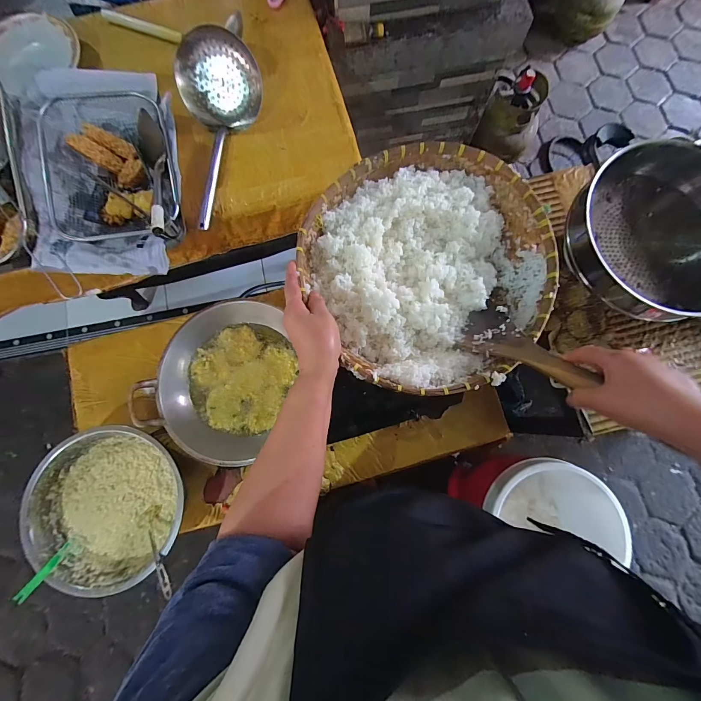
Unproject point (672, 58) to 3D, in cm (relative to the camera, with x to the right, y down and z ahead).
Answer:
(152.5, -138.1, 155.0)

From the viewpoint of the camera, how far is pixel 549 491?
103.4 cm

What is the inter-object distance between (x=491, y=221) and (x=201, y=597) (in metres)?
0.547

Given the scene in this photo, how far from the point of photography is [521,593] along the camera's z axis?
0.179 m

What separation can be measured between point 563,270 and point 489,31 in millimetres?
593

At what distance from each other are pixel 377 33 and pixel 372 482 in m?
1.246

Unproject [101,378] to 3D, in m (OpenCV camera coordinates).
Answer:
(-0.753, 0.084, 0.993)

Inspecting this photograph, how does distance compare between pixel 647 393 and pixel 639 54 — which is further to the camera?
pixel 639 54

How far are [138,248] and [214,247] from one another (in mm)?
179

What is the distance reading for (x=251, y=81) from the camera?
2.136 feet

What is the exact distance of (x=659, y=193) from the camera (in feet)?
2.104

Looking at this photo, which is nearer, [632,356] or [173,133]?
[632,356]

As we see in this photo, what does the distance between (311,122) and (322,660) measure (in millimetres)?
838

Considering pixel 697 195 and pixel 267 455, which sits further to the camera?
pixel 697 195

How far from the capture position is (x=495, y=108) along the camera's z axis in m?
1.145

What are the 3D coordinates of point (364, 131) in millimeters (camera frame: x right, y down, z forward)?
(43, -682, 1019)

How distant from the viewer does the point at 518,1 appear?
0.772 metres

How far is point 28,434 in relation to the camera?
1.304 metres

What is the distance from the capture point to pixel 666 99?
1.502 meters

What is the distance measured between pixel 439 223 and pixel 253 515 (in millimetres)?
456

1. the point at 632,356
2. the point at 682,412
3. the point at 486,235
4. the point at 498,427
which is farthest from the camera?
the point at 498,427

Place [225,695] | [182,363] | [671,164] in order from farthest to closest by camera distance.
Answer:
1. [182,363]
2. [671,164]
3. [225,695]

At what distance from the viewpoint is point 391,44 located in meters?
0.780
